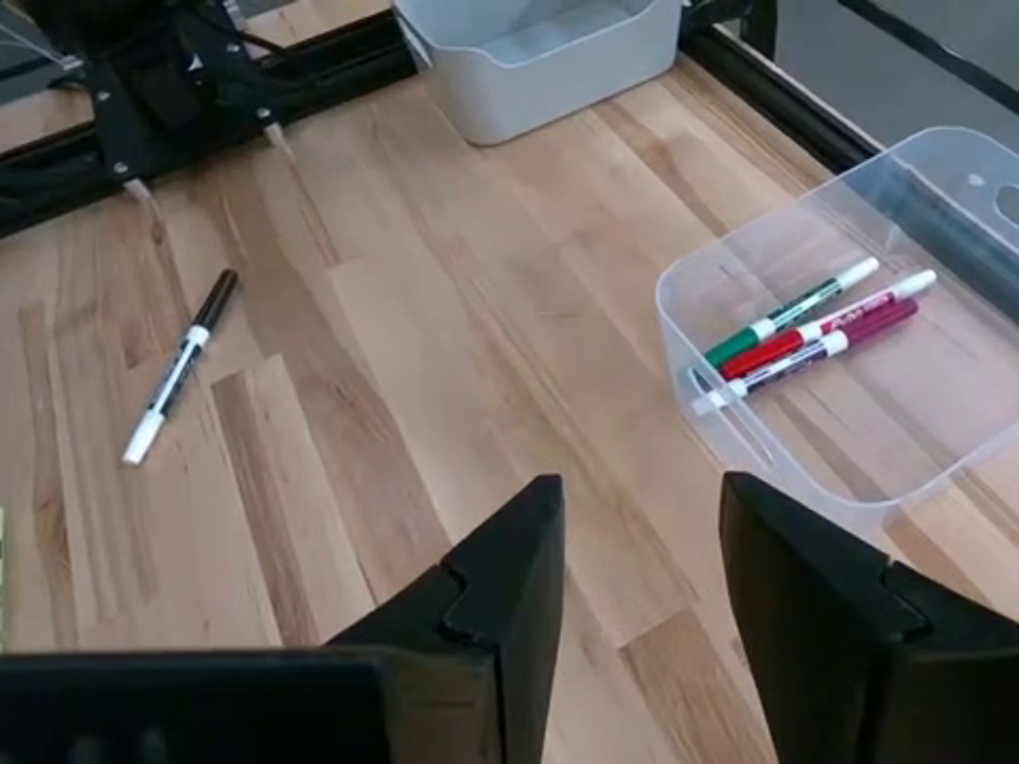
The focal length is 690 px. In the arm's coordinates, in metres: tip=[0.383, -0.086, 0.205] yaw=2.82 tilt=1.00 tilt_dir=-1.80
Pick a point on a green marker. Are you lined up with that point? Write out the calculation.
Green marker: at (771, 325)
Going straight down, the gripper lands at: (688, 734)
Offset right in the image ≈ 0.061 m
Offset up in the image ≈ 0.195 m
Image right, in the arm's axes = (cos(yaw), sin(yaw)) = (cos(2.82), sin(2.82)) = (-0.949, 0.316)
Image up, in the arm's axes = (-sin(yaw), cos(yaw)) = (-0.316, -0.949)
Move = offset right × image right + offset up × image up = 0.061 × (-0.949, 0.316) + 0.195 × (-0.316, -0.949) = (-0.120, -0.166) m
Target = tip + move = (0.383, -0.086) + (-0.120, -0.166) = (0.263, -0.252) m
Length of the move = √((-0.120)² + (-0.166)²) = 0.205 m
Lined up (within 0.02 m)? 0.205 ≥ 0.02, so no
